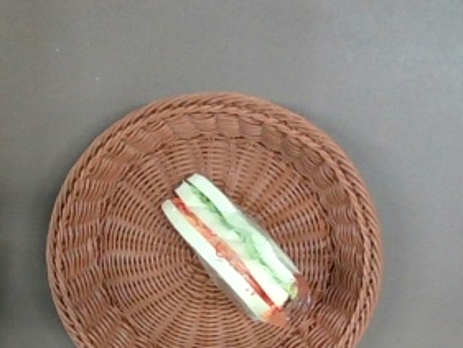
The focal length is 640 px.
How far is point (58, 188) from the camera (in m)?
0.614
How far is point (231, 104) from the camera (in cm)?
52.5
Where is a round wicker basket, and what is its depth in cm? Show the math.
Position in the image: (109, 333)
Edges: (46, 254), (381, 254)
Apparent size = 381 - 46 = 335 px
True size ≈ 29.3 cm
Depth = focal length × true size / apparent size = 640 × 29.3 / 335 = 56.0 cm
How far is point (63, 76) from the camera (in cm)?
58.8
